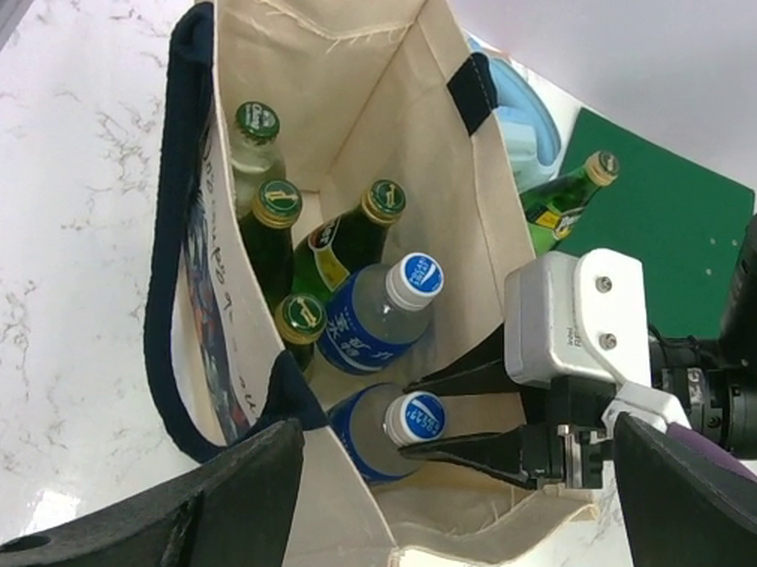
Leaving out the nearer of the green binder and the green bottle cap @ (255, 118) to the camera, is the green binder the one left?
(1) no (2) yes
(2) yes
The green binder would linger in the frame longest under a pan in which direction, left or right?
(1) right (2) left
(1) right
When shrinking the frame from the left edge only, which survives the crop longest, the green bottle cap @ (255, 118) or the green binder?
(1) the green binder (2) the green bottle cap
(1) the green binder
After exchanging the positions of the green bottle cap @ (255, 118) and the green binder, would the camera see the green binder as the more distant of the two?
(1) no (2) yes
(1) no
